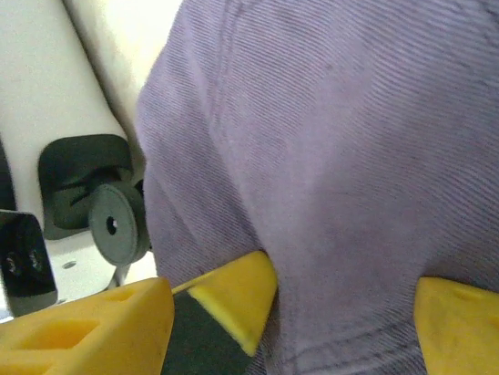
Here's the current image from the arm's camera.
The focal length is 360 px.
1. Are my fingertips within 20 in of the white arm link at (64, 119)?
yes
